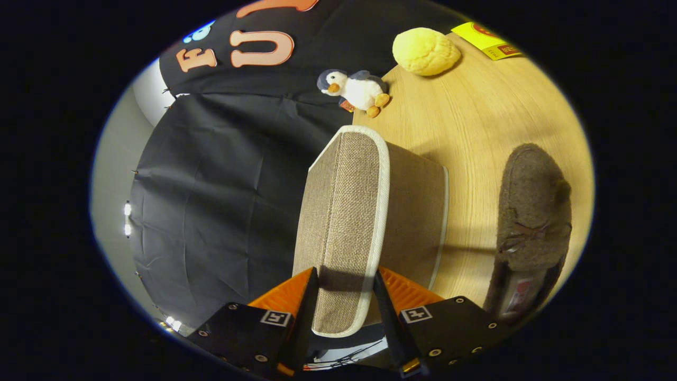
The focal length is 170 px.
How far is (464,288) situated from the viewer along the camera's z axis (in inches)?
6.67

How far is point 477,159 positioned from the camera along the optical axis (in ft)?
0.637

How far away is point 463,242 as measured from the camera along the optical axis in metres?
0.200

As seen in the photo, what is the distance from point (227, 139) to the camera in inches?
31.44

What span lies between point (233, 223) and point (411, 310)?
0.919 metres

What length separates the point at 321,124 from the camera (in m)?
0.906

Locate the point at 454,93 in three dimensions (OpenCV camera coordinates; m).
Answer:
(0.214, -0.230, 0.224)

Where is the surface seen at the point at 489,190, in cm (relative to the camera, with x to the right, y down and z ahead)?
(19.7, -1.1, 17.3)

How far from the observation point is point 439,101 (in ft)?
0.861

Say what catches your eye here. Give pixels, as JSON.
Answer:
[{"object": "storage box lid", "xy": [349, 221]}]

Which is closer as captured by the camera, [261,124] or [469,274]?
[469,274]

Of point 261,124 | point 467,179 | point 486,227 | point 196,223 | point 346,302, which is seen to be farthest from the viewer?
point 261,124

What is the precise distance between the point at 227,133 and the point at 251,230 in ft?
2.219

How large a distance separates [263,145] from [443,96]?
0.893m

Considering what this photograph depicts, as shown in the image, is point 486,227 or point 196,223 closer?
point 486,227

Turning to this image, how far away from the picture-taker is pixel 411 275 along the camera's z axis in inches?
7.39

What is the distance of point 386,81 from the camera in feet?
1.500

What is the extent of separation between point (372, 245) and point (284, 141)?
942mm
